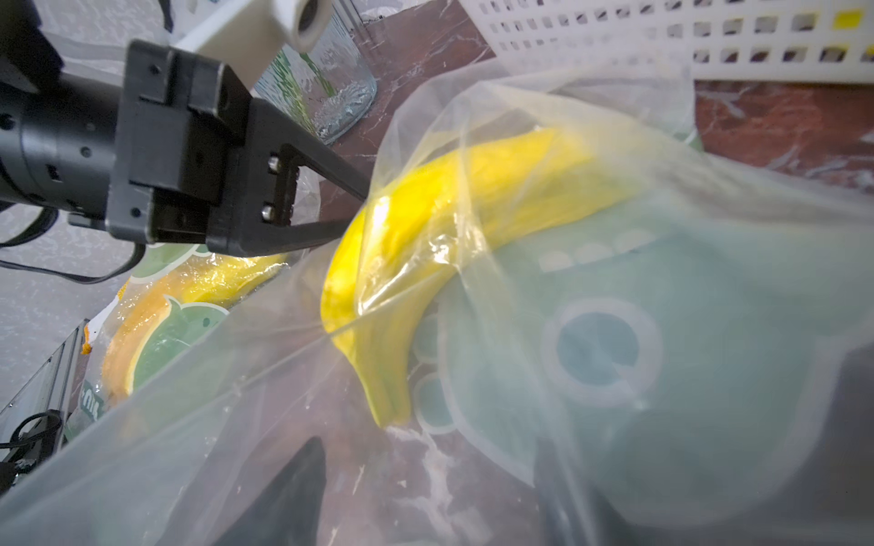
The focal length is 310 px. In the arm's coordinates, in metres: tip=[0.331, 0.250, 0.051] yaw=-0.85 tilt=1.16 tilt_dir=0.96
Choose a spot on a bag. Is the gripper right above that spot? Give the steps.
Bag: at (590, 302)
Going straight down, the gripper lands at: (479, 467)
Error right in the image ≈ 0.057 m
Error up in the image ≈ 0.053 m
Image right, in the arm's axes = (cos(yaw), sin(yaw)) = (cos(-0.85), sin(-0.85)) = (0.660, -0.751)
Image up, in the arm's axes = (-sin(yaw), cos(yaw)) = (0.751, 0.660)
Move = error right * image right + error up * image up = 0.057 * (0.660, -0.751) + 0.053 * (0.751, 0.660) = (0.077, -0.008) m
Goal = tip + move = (0.331, 0.250) + (0.077, -0.008) = (0.408, 0.242) m
Length of the move = sqrt(0.077^2 + (-0.008)^2) = 0.077 m
Lined up (within 0.02 m)? 0.077 >= 0.02, so no
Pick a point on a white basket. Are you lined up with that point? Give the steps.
White basket: at (790, 40)
Going straight down, the gripper lands at: (479, 467)
Error right in the image ≈ 0.158 m
Error up in the image ≈ 0.136 m
Image right, in the arm's axes = (cos(yaw), sin(yaw)) = (cos(-0.85), sin(-0.85)) = (0.660, -0.751)
Image up, in the arm's axes = (-sin(yaw), cos(yaw)) = (0.751, 0.660)
Move = error right * image right + error up * image up = 0.158 * (0.660, -0.751) + 0.136 * (0.751, 0.660) = (0.206, -0.029) m
Goal = tip + move = (0.331, 0.250) + (0.206, -0.029) = (0.537, 0.221) m
Length of the move = sqrt(0.206^2 + (-0.029)^2) = 0.208 m
Lined up (within 0.02 m)? 0.208 >= 0.02, so no
